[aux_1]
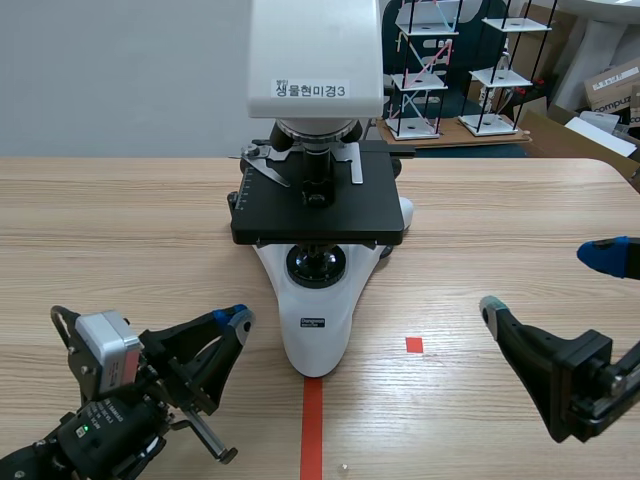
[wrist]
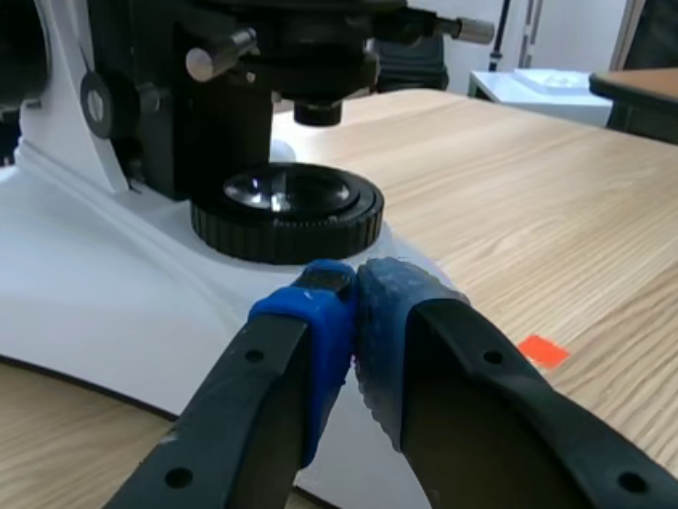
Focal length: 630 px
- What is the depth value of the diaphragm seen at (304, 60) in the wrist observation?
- 17.9 cm
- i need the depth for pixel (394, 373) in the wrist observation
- 12.5 cm
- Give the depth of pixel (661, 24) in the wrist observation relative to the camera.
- 115.6 cm
